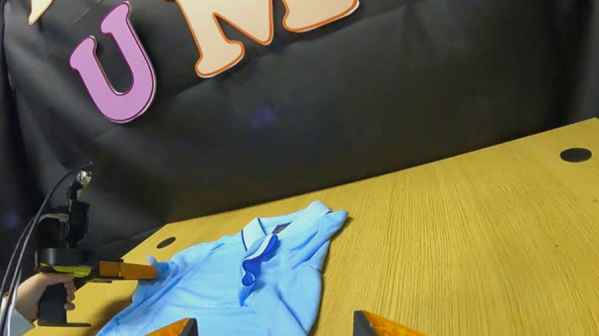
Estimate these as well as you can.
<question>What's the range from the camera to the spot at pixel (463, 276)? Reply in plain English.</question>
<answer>I'd estimate 262 mm.</answer>
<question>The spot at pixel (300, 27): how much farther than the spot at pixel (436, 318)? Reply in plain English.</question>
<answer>Around 338 mm, I think.</answer>
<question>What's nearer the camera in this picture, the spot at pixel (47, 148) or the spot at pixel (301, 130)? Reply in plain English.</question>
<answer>The spot at pixel (301, 130) is closer.</answer>
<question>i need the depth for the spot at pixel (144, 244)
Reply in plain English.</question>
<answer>751 mm.</answer>
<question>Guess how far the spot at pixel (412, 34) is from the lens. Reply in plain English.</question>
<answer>It's 528 mm away.</answer>
